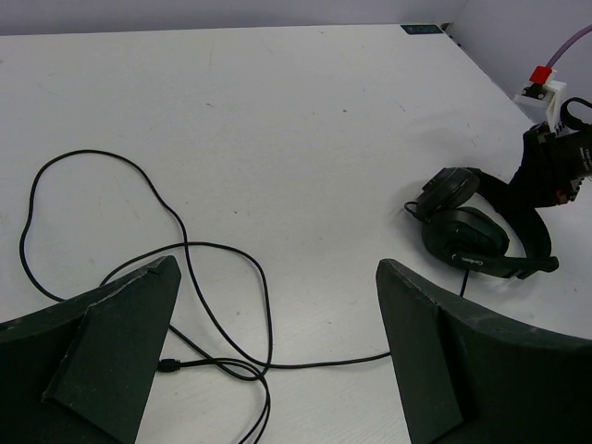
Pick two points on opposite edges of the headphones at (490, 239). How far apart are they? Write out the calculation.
Real span ≈ 16.1 cm
Edges: (429, 182), (529, 275)
Span in the image = √((529 - 429)² + (275 - 182)²) = 137 px
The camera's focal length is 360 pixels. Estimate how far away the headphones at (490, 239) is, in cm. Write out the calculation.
Distance from the camera = focal length · real span / span in the image = 360 · 16.1 / 137 = 42.3 cm
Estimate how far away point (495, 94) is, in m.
0.706
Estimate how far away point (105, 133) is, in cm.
42.9
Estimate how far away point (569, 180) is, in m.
0.435
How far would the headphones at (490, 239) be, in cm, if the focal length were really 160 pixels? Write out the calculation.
Distance from the camera = focal length · real span / span in the image = 160 · 16.1 / 137 = 18.8 cm
